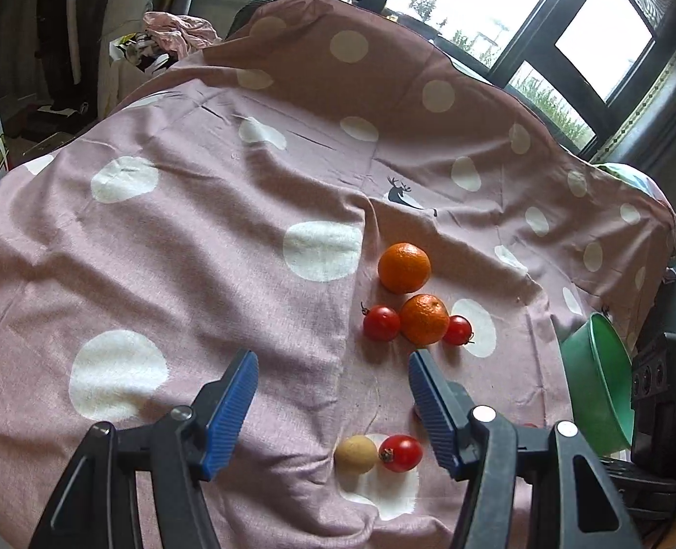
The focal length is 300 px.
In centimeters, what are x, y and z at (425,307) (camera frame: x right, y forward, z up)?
(6.9, 23.1, -2.6)

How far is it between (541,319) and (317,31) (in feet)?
1.92

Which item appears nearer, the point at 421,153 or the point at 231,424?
the point at 231,424

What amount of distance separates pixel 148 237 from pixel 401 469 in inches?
9.61

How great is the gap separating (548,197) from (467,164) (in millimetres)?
241

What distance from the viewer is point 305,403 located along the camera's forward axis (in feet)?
0.52

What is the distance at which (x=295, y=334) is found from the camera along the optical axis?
18.4cm

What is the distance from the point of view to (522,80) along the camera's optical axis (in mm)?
917

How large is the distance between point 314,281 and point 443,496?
0.635ft

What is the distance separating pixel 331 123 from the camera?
16.79 inches

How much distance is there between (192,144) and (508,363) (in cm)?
41.5

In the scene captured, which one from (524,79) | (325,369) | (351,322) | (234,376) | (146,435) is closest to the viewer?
(146,435)

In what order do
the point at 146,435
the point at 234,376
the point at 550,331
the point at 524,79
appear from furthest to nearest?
the point at 524,79 > the point at 550,331 > the point at 234,376 > the point at 146,435

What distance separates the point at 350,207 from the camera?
0.880 feet

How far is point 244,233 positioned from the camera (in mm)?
233

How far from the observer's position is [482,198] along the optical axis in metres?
0.46

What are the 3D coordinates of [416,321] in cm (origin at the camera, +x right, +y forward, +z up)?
(6.2, 22.9, -3.7)

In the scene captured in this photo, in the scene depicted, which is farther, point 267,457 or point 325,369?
point 325,369

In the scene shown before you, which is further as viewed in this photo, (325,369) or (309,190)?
(309,190)

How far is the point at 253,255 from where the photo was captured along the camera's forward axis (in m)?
0.23

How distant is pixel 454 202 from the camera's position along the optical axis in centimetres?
43.0

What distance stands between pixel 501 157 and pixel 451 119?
4.82 inches

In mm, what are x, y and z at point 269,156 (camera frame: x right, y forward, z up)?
(-71, 287, 123)
